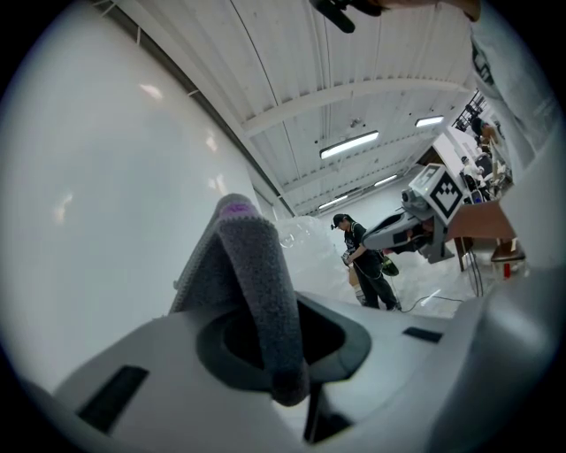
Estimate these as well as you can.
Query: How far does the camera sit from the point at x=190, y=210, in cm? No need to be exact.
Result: 46
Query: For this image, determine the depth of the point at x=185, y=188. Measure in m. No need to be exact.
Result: 0.46
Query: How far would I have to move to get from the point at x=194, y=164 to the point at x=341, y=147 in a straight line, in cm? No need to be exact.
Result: 211
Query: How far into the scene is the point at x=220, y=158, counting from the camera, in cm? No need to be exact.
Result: 90
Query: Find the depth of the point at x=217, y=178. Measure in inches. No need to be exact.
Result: 29
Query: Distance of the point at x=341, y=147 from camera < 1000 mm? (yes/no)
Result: No.
